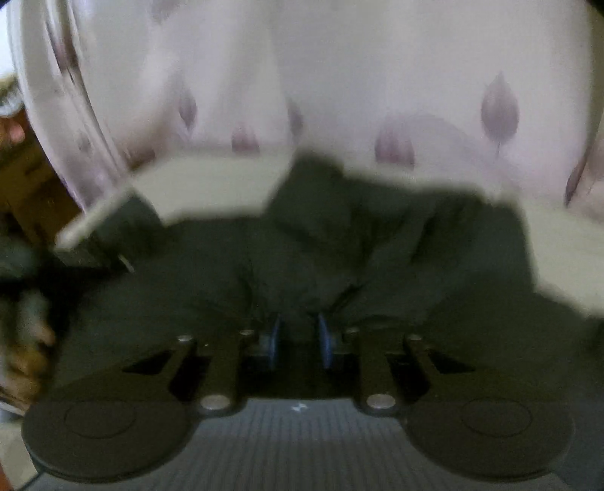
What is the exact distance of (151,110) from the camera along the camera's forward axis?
455 millimetres

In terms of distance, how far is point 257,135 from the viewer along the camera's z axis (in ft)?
1.426

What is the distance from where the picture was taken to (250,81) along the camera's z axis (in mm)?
368

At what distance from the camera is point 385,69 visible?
27.4 cm

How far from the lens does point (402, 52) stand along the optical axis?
0.250 meters

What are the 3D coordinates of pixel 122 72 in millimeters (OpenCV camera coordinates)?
(-349, -354, 378)

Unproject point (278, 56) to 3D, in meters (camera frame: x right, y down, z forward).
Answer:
(-0.032, -0.262, 0.306)

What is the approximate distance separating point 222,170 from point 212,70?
0.585 ft

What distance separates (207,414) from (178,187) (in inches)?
17.01

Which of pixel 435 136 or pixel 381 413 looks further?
pixel 435 136

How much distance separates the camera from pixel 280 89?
13.75 inches

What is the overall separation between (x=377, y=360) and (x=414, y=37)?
336mm

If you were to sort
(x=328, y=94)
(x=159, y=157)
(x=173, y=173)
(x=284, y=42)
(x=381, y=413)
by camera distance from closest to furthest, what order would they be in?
(x=381, y=413) → (x=284, y=42) → (x=328, y=94) → (x=173, y=173) → (x=159, y=157)

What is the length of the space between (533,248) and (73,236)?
0.629 m

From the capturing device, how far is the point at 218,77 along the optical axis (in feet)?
1.268

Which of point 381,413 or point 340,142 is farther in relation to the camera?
point 340,142

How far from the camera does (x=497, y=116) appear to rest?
0.254 meters

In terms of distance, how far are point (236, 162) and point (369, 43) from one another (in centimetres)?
28.3

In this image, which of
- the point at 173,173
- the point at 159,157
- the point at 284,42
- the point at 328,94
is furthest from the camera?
the point at 159,157

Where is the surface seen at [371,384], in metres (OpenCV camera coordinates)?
(0.017, 0.031, 0.061)

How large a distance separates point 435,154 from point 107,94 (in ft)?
2.012

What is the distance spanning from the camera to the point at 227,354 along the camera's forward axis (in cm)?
7.7

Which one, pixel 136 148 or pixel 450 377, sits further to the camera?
pixel 136 148
